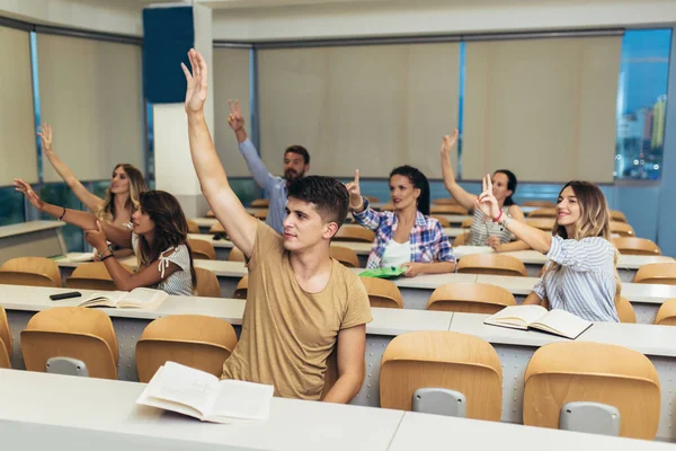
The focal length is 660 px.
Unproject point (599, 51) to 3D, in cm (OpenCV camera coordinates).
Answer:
(354, -235, 887)

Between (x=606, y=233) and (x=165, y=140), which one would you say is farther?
(x=165, y=140)

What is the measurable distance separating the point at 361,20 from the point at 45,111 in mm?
4212

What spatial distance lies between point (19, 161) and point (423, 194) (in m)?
5.22

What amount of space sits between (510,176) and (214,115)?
5.24 m

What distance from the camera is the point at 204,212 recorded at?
8547 mm

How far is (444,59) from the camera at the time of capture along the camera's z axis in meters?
9.38

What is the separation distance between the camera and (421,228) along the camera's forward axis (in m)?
4.48

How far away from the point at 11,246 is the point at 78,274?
3.03 m

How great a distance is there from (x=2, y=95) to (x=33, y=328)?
5.33 meters

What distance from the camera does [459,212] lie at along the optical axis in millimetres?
8664

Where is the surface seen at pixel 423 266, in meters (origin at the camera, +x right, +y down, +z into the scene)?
(0.57, 0.27, 4.37)

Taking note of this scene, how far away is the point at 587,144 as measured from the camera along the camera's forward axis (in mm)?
9102

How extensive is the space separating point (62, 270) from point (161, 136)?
3396 mm

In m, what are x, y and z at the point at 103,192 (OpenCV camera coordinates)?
(-3.17, -0.45, 8.84)

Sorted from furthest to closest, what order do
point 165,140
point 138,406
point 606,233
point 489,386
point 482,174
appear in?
point 482,174
point 165,140
point 606,233
point 489,386
point 138,406

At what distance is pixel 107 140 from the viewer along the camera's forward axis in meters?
8.71

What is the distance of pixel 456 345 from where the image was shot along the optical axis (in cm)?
261

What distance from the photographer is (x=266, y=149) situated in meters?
10.2

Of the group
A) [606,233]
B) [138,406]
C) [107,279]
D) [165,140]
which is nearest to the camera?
[138,406]

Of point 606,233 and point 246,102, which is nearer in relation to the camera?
point 606,233

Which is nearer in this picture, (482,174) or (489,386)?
(489,386)

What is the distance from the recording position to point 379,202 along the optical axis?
977 cm
